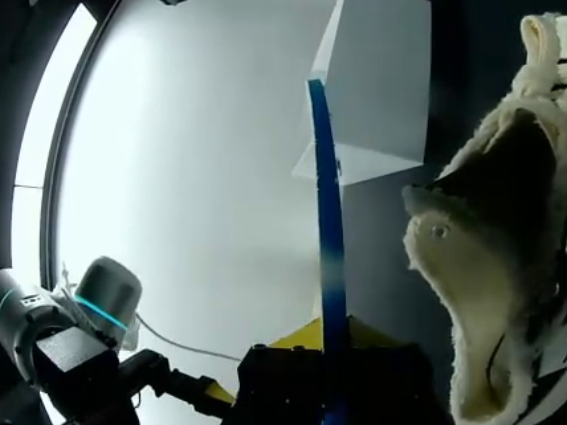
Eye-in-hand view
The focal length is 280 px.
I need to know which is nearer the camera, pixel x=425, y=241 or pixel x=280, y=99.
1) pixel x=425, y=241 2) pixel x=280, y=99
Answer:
1) pixel x=425, y=241
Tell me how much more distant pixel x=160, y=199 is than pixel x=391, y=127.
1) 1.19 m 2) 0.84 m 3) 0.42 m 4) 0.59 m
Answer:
1) 1.19 m
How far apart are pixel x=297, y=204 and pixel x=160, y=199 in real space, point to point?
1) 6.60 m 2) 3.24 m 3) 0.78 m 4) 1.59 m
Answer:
3) 0.78 m
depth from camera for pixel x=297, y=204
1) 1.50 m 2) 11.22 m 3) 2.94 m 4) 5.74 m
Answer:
1) 1.50 m
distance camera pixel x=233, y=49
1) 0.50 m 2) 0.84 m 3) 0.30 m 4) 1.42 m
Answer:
4) 1.42 m
